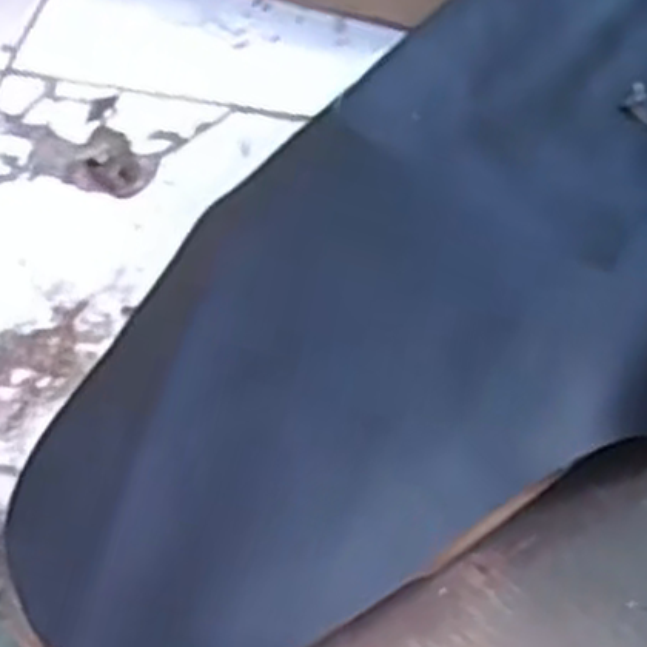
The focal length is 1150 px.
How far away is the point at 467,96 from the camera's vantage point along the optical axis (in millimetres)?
651

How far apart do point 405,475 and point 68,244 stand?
33.7 cm

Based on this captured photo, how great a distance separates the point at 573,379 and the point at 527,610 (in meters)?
0.13

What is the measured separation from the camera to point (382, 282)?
0.56 m

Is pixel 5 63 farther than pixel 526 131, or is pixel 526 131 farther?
pixel 5 63

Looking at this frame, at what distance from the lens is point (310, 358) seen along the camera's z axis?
54.2 centimetres

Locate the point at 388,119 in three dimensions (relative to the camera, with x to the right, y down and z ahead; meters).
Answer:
(0.037, -0.110, 0.646)

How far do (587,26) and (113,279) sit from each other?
32.7 cm

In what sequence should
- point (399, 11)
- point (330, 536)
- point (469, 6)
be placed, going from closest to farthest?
point (330, 536) < point (469, 6) < point (399, 11)

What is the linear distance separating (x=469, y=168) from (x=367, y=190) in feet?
0.18

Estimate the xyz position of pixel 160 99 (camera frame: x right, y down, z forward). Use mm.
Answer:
(-109, -151, 838)

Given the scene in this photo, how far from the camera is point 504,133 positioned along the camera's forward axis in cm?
62.9

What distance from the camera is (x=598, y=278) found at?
0.58 metres

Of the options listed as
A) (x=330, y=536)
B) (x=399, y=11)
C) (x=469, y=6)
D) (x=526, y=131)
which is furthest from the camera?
(x=399, y=11)

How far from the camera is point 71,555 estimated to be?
20.76 inches

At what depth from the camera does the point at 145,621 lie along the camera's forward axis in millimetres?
511

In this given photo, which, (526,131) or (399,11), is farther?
(399,11)

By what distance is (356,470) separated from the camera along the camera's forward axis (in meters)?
0.52

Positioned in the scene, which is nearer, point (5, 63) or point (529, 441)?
point (529, 441)

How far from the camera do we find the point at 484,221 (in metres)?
0.59

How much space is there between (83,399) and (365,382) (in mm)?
141

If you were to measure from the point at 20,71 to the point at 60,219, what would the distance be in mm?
143

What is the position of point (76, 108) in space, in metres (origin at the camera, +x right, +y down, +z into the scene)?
(-0.167, -0.144, 0.839)
